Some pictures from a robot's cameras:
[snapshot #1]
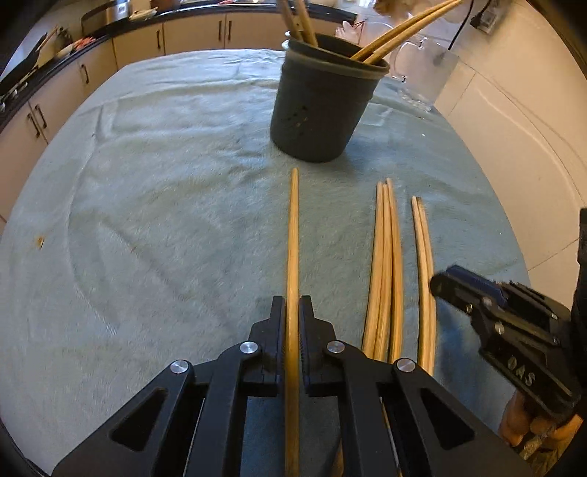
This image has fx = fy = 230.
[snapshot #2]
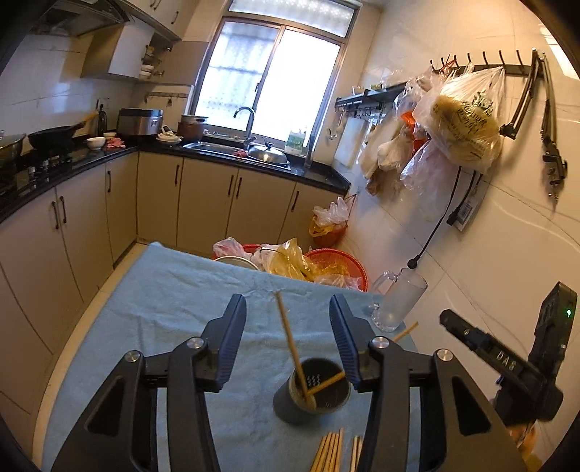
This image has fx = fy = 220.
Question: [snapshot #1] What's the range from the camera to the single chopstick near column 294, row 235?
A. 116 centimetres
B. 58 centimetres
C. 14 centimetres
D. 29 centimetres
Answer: C.

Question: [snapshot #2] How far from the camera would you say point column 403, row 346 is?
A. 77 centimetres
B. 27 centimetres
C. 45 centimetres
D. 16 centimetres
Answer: C.

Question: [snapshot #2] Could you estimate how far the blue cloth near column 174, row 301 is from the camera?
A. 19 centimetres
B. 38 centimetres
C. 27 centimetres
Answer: B.

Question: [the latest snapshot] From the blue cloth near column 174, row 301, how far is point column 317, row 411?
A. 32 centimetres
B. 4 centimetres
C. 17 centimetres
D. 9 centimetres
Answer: A.

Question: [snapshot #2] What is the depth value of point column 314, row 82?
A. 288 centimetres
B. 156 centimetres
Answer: B.

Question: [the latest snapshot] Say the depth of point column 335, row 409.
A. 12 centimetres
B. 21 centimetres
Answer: B.

